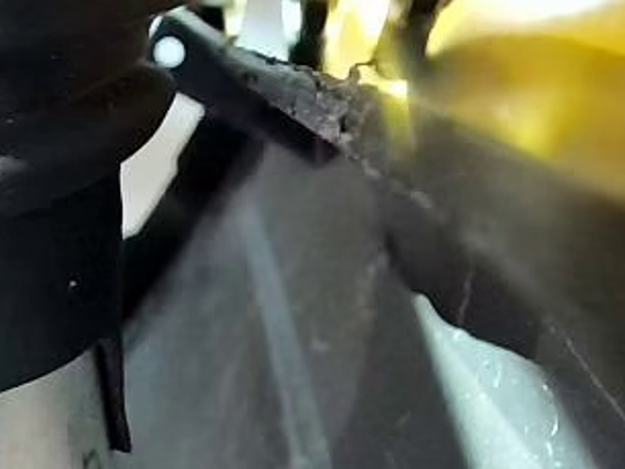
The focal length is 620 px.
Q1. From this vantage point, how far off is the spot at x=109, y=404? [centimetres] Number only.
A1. 9.1

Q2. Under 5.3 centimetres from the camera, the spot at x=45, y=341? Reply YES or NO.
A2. NO.

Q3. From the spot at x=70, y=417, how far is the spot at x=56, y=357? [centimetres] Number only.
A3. 1.1

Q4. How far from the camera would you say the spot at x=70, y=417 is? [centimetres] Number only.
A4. 8.3

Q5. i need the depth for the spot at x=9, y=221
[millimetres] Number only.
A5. 62

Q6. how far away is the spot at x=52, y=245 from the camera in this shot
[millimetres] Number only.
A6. 68

